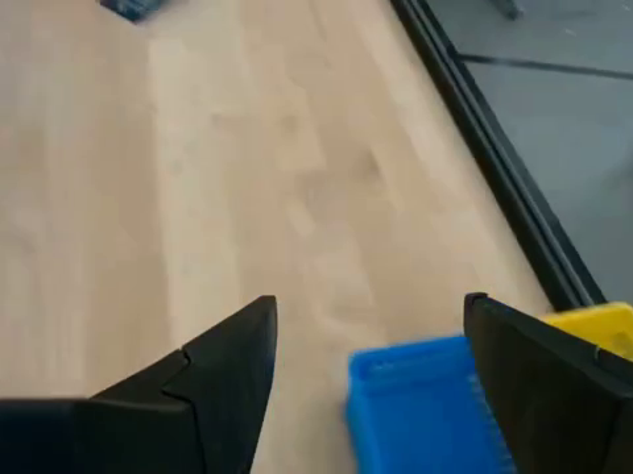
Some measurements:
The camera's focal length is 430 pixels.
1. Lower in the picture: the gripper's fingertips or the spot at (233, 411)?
the spot at (233, 411)
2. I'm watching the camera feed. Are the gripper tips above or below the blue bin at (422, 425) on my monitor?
above
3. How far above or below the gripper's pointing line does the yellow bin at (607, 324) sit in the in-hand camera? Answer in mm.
108 mm down
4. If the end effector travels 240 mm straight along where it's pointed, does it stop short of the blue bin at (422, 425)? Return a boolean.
false
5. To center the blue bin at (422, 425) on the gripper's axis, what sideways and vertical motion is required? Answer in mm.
48 mm right, 150 mm down
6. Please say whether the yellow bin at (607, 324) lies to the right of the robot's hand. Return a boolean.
true
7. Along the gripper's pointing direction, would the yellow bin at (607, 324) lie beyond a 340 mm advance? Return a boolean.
false
